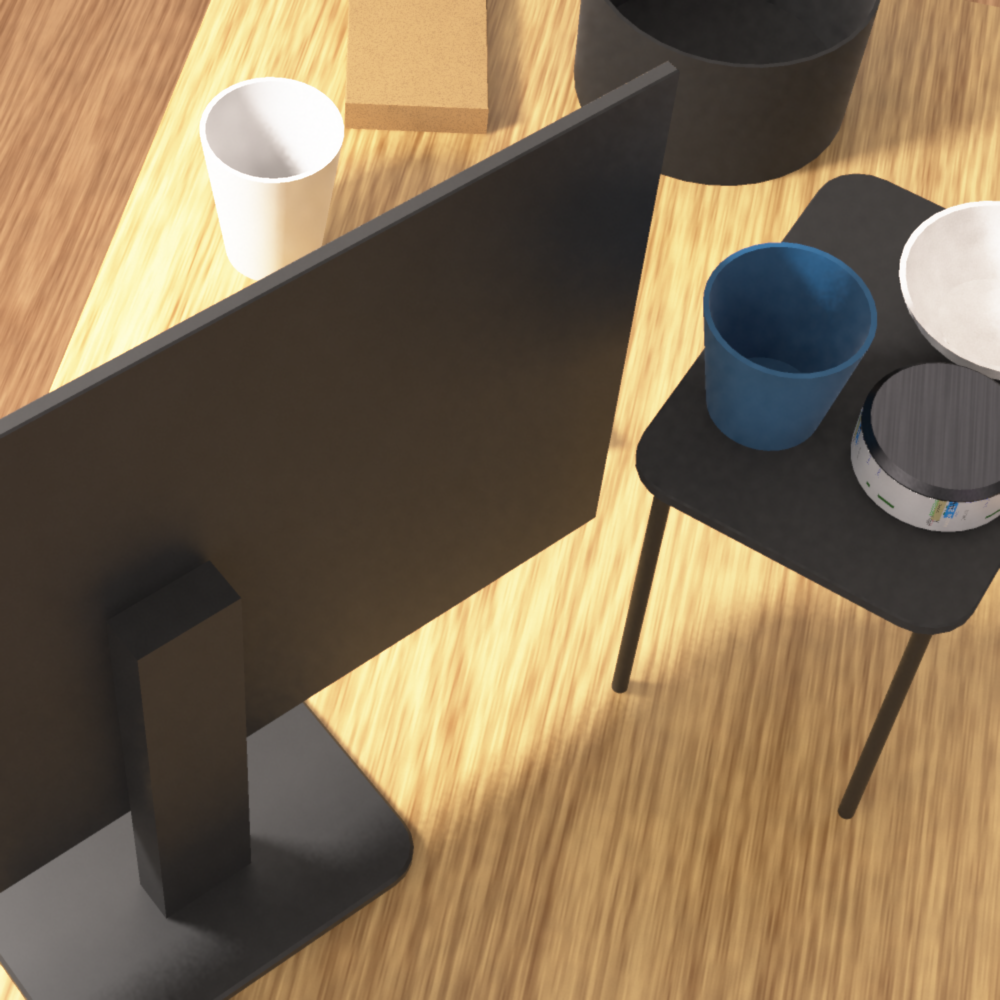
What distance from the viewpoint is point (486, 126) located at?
1.577 m

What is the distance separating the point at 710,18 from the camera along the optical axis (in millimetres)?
1659

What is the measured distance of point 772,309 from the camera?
116.0 centimetres

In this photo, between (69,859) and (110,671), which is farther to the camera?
(69,859)

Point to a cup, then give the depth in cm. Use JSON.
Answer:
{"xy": [271, 147], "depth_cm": 148.5}

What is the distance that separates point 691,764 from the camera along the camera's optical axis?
1316 millimetres

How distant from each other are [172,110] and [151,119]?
49.82 inches

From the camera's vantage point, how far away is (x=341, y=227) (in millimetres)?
1527

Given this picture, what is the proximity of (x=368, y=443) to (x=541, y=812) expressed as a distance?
316 millimetres

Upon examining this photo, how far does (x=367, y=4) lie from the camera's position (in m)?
1.610

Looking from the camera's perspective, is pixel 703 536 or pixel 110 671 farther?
pixel 703 536

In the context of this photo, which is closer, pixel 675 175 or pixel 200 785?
pixel 200 785

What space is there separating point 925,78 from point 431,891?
729mm

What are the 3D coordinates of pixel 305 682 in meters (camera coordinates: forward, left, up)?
(1.200, 0.101, -0.095)

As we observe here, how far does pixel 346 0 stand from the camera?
1648 mm

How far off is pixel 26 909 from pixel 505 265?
0.455 meters

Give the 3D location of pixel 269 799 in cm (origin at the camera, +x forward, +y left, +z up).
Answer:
(127.3, 12.7, -16.6)

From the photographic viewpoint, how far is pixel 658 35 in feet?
5.398
